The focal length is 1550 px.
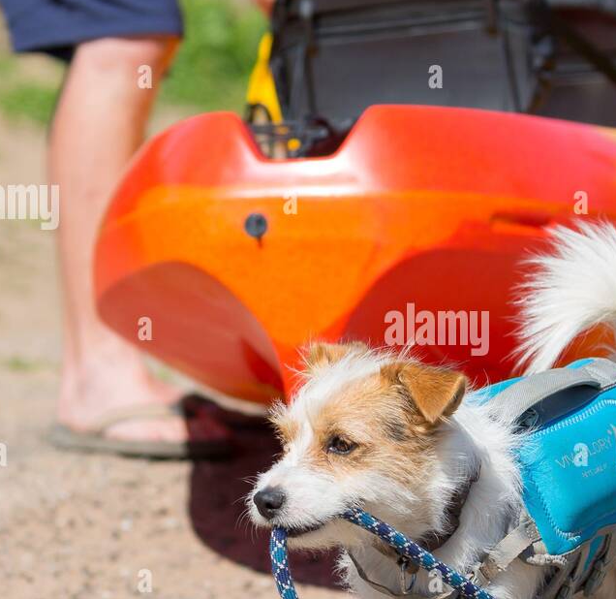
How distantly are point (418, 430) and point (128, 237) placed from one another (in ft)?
6.53

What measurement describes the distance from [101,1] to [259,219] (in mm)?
1706

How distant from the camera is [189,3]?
15433mm

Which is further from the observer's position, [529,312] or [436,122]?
[436,122]

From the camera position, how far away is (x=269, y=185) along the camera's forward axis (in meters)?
4.55

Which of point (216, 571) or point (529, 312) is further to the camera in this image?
point (216, 571)

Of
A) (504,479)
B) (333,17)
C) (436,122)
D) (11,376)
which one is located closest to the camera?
(504,479)

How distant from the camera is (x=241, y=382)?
5338 mm

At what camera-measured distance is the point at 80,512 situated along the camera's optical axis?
18.3 ft

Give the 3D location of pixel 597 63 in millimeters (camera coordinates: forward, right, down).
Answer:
(5466, 1023, -836)

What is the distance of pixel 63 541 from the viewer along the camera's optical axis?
5.39 metres

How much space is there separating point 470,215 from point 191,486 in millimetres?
1756

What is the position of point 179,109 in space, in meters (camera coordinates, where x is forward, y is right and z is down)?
(13.82, -1.12, -1.67)

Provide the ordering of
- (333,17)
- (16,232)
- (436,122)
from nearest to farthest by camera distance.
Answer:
(436,122) < (333,17) < (16,232)

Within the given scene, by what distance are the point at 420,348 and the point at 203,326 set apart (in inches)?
31.0

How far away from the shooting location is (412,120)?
15.1 feet

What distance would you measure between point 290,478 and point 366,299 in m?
1.47

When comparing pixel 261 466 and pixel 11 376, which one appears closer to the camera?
pixel 261 466

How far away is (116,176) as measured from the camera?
5902 mm

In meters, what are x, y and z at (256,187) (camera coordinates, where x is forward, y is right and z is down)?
(4.57, -0.15, -0.33)

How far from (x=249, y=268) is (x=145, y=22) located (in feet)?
5.50

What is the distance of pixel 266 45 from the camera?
5.84 meters

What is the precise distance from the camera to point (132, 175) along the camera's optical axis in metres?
5.07
